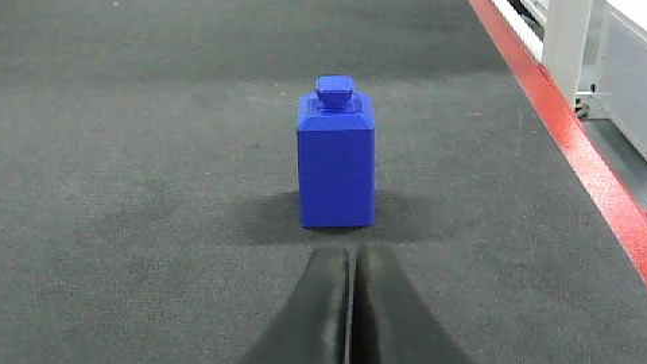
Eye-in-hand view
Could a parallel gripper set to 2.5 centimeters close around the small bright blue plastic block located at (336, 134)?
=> no
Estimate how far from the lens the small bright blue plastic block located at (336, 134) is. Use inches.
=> roughly 15.0 inches
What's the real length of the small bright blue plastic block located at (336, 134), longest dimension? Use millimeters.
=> roughly 91 millimeters
